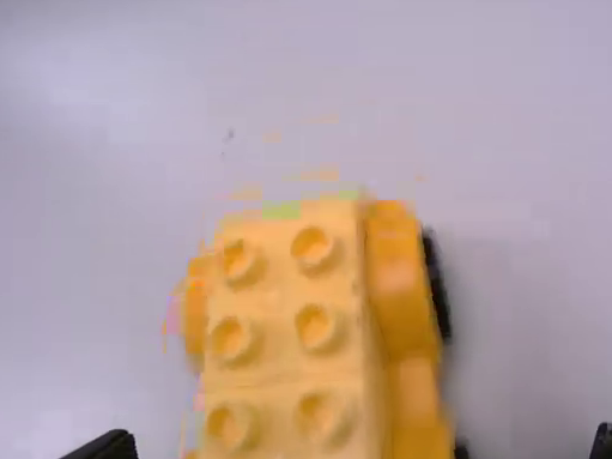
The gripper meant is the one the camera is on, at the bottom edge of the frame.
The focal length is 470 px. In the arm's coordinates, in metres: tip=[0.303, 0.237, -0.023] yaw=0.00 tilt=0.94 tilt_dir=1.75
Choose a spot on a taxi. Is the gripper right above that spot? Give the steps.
Taxi: pixel (292, 386)
Spot straight below the gripper: (363, 454)
Offset right in the picture ≈ -0.006 m
Offset up in the picture ≈ 0.008 m
Picture right, in the arm's axes = (cos(yaw), sin(yaw)) = (cos(0.00), sin(0.00)) = (1.000, 0.000)
Picture up, in the arm's axes = (-sin(yaw), cos(yaw)) = (0.000, 1.000)
Move = offset right × picture right + offset up × picture up = -0.006 × (1.000, 0.000) + 0.008 × (0.000, 1.000) = (-0.006, 0.008) m
New position = tip + move = (0.303, 0.237) + (-0.006, 0.008) = (0.297, 0.245) m
Distance to move = √((-0.006)² + 0.008²) = 0.010 m
Lined up (within 0.02 m)? 0.010 < 0.02, so yes
